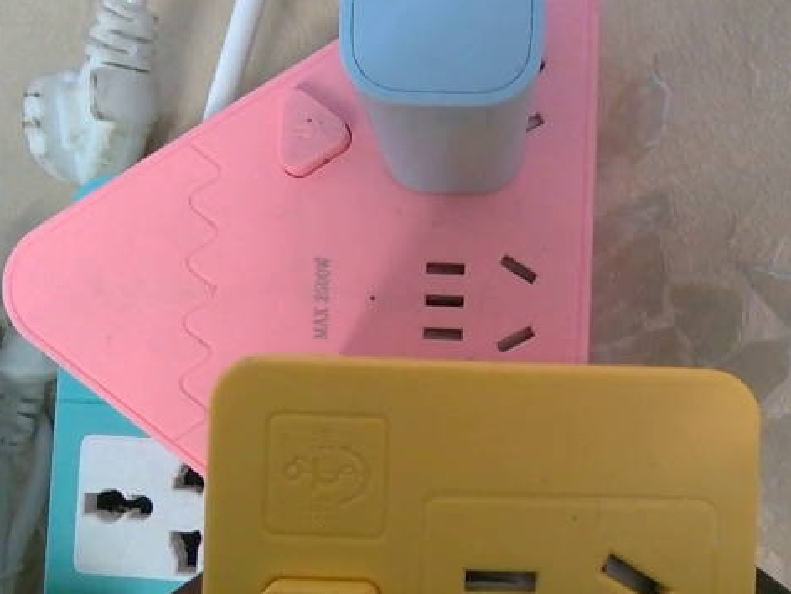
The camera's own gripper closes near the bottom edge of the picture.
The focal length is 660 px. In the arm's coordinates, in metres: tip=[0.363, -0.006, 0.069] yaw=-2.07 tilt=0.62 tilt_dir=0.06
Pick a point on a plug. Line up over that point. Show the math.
Plug: pixel (441, 39)
Where the gripper would land: (477, 590)
Offset right in the image ≈ 0.001 m
Offset up in the image ≈ 0.075 m
Image right, in the arm's axes = (cos(yaw), sin(yaw)) = (cos(-2.07), sin(-2.07)) = (-0.479, -0.878)
Image up, in the arm's axes = (-sin(yaw), cos(yaw)) = (0.878, -0.479)
Move = offset right × image right + offset up × image up = 0.001 × (-0.479, -0.878) + 0.075 × (0.878, -0.479) = (0.065, -0.037) m
New position = tip + move = (0.363, -0.006) + (0.065, -0.037) = (0.428, -0.043) m
Length of the move = √(0.065² + (-0.037)²) = 0.075 m
Lined up to begin with (within 0.02 m)? 0.075 ≥ 0.02, so no
